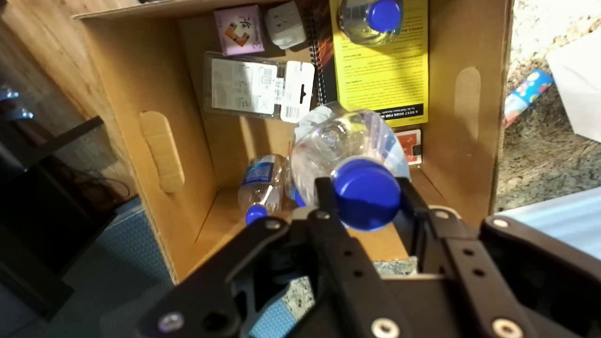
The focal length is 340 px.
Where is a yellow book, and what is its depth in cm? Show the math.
Position in the image: (382, 71)
Endpoints: (334, 64), (427, 63)
Size in the image = sqrt((427 - 334)^2 + (64 - 63)^2) = 93 px
Physical size ≈ 14.1 cm
Depth = focal length * physical size / size in the image = 340 * 14.1 / 93 = 51.5 cm
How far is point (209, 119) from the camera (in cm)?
60.2
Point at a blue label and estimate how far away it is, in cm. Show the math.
Position in the image: (259, 172)
Endpoints: (245, 174), (272, 171)
Size in the image = sqrt((272 - 245)^2 + (174 - 171)^2) = 27 px
Physical size ≈ 4.5 cm
Depth = focal length * physical size / size in the image = 340 * 4.5 / 27 = 56.7 cm
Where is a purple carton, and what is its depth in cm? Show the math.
Position in the image: (238, 20)
Endpoints: (218, 34), (261, 27)
Size in the image = sqrt((261 - 218)^2 + (34 - 27)^2) = 44 px
Physical size ≈ 6.1 cm
Depth = focal length * physical size / size in the image = 340 * 6.1 / 44 = 47.1 cm
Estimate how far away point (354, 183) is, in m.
0.153
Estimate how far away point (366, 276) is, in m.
0.088
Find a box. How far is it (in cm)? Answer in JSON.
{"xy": [147, 46], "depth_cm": 42.6}
